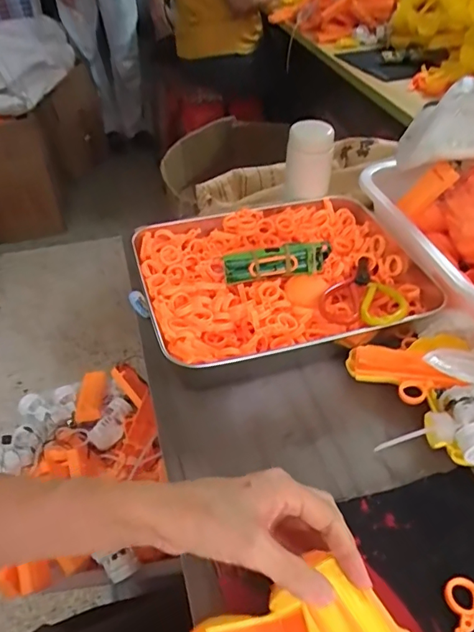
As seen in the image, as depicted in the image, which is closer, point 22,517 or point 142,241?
point 22,517

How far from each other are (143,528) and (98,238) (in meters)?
1.685

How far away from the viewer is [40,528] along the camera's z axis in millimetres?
313

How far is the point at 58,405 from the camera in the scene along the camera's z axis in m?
0.726

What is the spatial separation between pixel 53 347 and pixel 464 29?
144.9 cm

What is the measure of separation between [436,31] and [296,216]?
1.009 m

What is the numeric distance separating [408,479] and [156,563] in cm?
32.0

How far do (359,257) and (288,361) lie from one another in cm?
17.9

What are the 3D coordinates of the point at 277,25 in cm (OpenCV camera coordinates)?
(13.7, -99.1, 168.5)

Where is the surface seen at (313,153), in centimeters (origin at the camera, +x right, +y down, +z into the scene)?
(9.5, -20.3, 61.9)

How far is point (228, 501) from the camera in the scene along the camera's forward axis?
1.001 feet

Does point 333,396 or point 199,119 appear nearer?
point 333,396

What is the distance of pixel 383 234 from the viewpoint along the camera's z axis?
62.1 cm

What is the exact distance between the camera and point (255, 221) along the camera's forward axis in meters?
0.628

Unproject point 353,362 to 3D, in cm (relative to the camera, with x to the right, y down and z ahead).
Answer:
(11.6, 4.6, 49.3)

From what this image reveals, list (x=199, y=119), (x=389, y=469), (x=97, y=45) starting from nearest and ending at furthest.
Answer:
(x=389, y=469), (x=199, y=119), (x=97, y=45)

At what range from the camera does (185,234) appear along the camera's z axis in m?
0.611

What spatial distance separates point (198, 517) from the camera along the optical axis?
0.978ft

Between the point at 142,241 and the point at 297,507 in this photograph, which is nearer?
the point at 297,507

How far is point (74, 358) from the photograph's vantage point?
149.2 centimetres

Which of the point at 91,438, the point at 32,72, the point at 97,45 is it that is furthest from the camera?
the point at 97,45

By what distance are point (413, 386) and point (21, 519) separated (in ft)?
1.130

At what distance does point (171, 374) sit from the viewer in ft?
1.614
